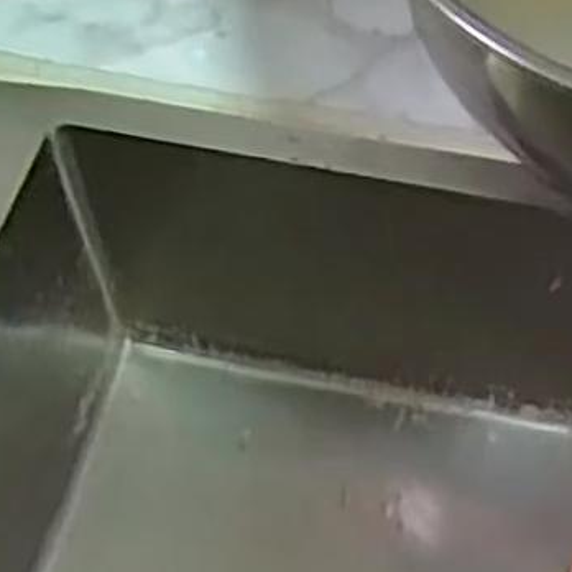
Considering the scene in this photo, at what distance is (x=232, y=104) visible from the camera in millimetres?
578

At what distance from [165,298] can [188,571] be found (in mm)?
153

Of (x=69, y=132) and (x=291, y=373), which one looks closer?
(x=69, y=132)

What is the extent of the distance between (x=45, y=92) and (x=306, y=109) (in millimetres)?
133

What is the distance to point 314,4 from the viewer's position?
616 millimetres

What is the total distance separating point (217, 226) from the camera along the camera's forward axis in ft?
2.02

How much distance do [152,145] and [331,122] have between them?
0.09 meters

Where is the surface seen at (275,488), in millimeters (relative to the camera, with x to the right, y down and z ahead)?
(-6, 115, 665)

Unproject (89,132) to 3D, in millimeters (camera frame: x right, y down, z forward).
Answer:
(-97, -76, 576)

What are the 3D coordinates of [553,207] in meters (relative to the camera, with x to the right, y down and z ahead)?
(0.125, -0.036, 0.531)

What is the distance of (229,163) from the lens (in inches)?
22.45

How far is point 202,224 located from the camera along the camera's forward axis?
0.62 meters

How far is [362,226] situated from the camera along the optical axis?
1.922ft

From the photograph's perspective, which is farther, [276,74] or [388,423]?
[388,423]

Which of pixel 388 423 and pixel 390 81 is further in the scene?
pixel 388 423

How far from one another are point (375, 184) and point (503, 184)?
6.2 cm

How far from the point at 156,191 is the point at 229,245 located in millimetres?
52

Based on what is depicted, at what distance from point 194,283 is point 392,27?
7.18 inches

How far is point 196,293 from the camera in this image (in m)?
0.67

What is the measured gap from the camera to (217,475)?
673 mm

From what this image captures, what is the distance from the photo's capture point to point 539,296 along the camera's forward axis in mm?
595
